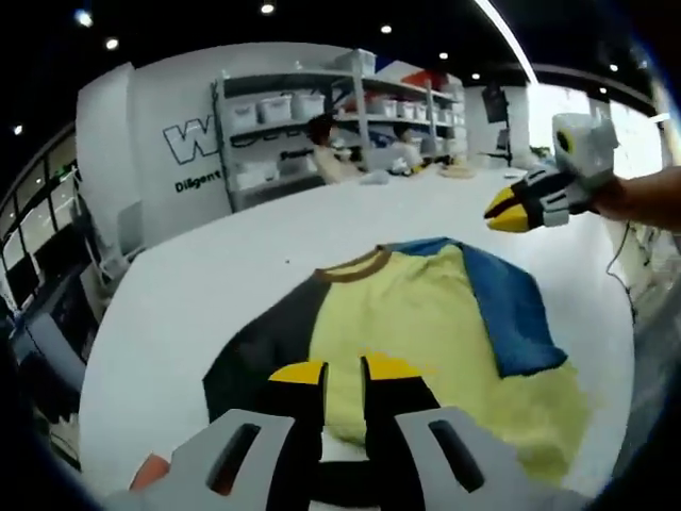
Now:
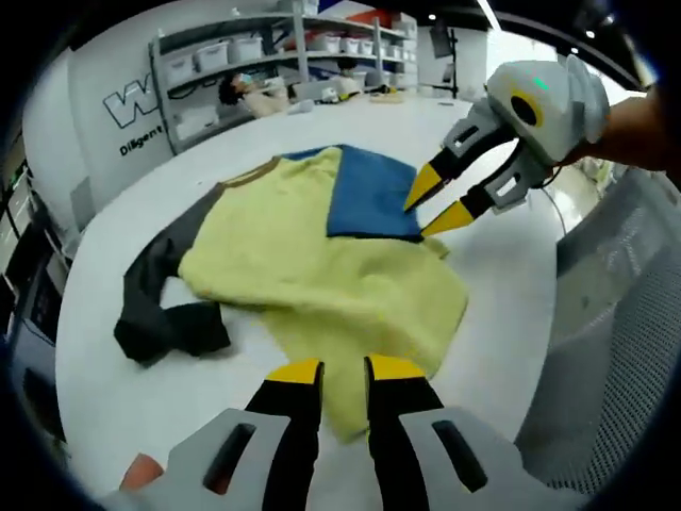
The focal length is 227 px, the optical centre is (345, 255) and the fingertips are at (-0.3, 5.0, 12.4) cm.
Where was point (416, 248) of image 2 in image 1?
[560, 373]
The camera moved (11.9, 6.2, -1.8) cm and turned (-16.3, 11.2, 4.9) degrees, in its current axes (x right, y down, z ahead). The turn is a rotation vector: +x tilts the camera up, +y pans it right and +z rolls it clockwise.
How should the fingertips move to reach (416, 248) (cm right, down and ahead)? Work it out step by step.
In image 1: (560, 373)
Lens distortion: too large to triangulate
Depth by eye ≈ 19.2 cm
Right of the camera ≈ 6.2 cm
Down from the camera ≈ -0.6 cm
From the fingertips = (right, down, depth) - fingertips = (6.2, -0.6, 19.2) - (-0.3, 5.0, 12.4) = (6.5, -5.6, 6.8) cm
Would closing now pinch that exact spot? no
